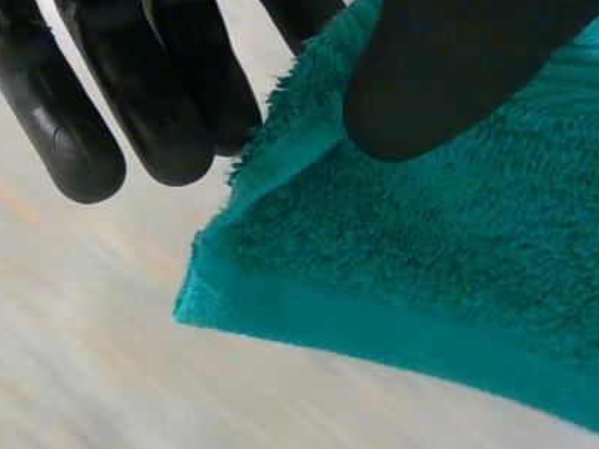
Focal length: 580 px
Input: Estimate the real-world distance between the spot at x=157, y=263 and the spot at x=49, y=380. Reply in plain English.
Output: Just about 15.1 cm.
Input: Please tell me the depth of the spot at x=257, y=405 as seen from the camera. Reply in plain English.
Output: Roughly 54.2 cm from the viewpoint.
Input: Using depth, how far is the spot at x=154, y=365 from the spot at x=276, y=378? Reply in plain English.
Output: Around 11.4 cm, point to point.
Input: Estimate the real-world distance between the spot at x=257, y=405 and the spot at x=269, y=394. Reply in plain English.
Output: Roughly 1.4 cm.
